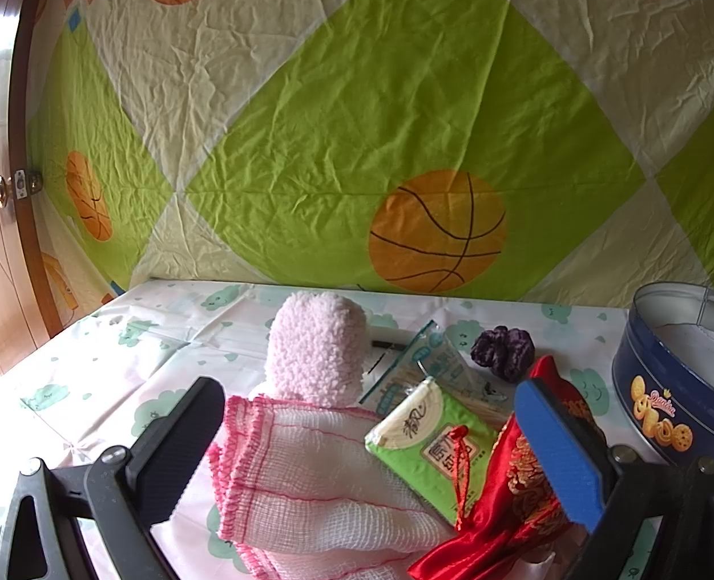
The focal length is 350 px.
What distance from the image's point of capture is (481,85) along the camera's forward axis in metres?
0.275

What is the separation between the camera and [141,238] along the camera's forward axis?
18.02 inches

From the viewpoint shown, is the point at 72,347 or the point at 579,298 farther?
the point at 579,298

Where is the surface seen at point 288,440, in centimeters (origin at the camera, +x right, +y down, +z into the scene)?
(-3.4, 7.4, 15.9)

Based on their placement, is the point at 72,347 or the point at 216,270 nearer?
the point at 72,347

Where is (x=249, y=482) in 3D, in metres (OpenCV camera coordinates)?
(-0.047, 0.084, 0.130)

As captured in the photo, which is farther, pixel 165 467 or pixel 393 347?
pixel 393 347

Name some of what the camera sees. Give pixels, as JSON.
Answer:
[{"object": "mesh cloth", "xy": [310, 490]}]

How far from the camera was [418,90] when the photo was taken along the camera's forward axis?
0.291 metres

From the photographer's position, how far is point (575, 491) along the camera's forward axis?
6.2 cm

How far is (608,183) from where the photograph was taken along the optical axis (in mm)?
292

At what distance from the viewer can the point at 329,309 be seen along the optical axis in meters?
0.212

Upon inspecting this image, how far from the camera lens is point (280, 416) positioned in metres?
0.180

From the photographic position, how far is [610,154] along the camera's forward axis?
0.275 m

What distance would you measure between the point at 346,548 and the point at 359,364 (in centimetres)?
11.1

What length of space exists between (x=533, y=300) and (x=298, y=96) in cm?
36.1

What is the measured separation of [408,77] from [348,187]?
129 millimetres

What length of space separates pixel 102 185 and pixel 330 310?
18.86 inches
